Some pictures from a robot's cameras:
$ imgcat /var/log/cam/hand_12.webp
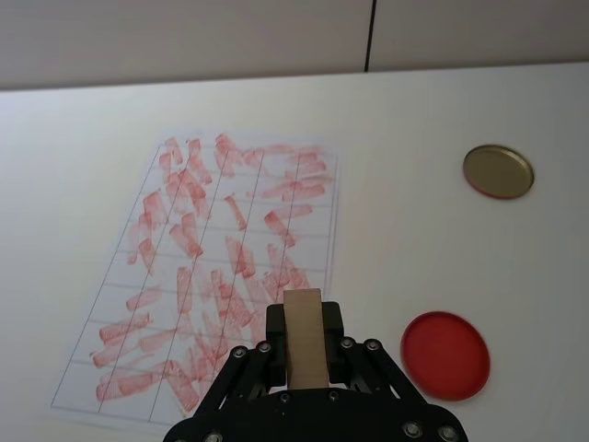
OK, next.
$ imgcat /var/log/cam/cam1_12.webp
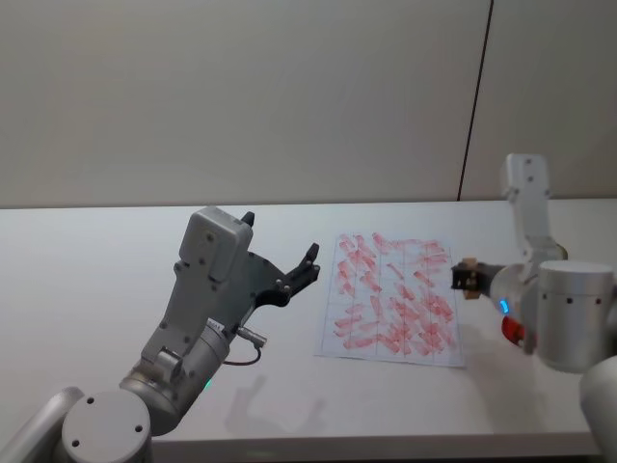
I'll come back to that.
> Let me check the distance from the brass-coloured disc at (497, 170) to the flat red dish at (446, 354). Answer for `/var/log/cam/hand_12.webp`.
194 mm
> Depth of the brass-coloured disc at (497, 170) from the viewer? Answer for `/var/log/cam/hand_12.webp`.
359 mm
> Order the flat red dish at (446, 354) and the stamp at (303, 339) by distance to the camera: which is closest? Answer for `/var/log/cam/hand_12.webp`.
the stamp
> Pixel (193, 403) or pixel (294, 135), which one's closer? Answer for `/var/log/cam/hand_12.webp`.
pixel (193, 403)
